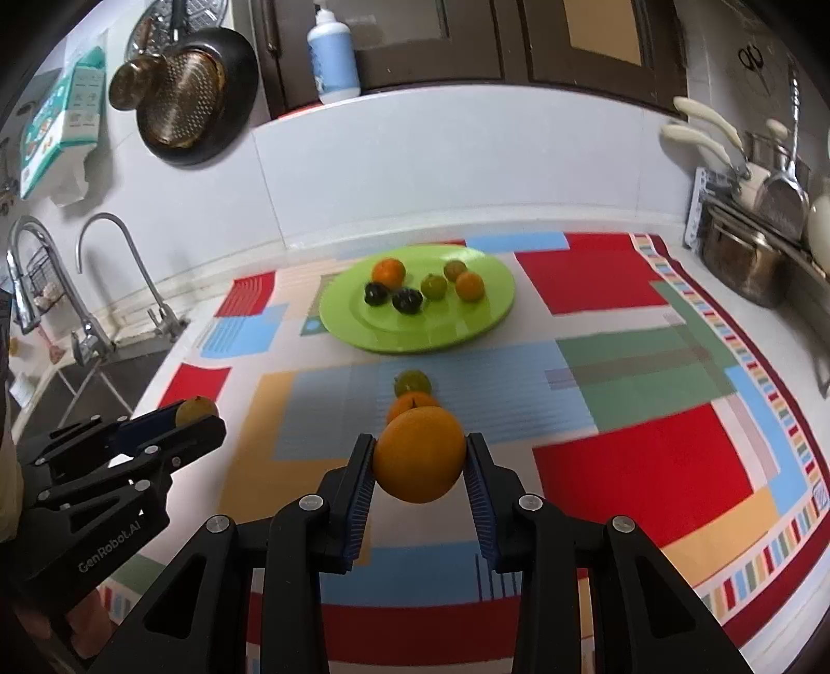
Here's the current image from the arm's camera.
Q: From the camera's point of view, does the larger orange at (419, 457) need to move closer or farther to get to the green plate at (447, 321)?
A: Farther.
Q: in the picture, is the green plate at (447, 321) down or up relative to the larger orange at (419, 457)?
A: Up.
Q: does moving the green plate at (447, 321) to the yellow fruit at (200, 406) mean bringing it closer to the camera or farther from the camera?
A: Closer.
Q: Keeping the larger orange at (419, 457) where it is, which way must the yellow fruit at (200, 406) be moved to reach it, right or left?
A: Right.
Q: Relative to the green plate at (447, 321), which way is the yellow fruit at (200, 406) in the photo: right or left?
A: Left.
